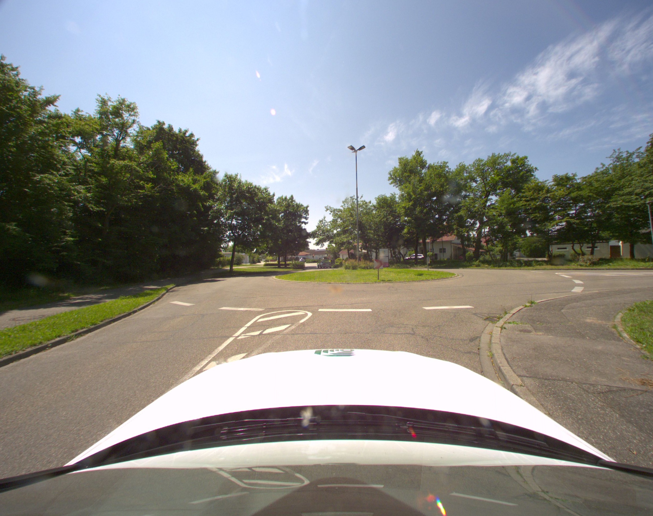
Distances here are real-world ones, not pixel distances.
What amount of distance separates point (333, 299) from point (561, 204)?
89.9ft

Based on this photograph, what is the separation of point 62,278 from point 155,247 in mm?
5951

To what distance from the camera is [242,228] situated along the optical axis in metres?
23.3

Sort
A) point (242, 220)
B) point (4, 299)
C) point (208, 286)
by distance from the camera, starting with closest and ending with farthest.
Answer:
point (4, 299) → point (208, 286) → point (242, 220)

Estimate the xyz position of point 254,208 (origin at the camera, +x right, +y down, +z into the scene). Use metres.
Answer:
(-7.62, -4.72, 24.42)

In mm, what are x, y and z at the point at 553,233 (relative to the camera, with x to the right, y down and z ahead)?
(22010, -2226, 24190)

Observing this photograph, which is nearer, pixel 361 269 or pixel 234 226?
pixel 361 269

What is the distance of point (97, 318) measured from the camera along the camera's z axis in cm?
639

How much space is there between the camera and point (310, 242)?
4261 cm

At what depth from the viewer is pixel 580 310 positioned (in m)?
5.68

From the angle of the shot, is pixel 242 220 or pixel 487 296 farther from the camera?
pixel 242 220

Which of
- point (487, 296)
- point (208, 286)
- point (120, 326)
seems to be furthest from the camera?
point (208, 286)

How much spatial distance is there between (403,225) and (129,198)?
3181 cm

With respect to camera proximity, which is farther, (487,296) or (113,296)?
(113,296)

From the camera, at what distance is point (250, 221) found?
23171 millimetres

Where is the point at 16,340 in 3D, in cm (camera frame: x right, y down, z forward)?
(-587, 155, 456)

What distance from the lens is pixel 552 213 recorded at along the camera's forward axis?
25.7 meters

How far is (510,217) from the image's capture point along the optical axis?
30075 millimetres

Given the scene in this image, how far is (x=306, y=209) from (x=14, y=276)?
3392cm

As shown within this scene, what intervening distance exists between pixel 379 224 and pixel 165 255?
28.2 metres

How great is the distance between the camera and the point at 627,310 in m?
5.38

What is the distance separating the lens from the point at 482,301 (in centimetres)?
766

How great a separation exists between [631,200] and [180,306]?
39.5m
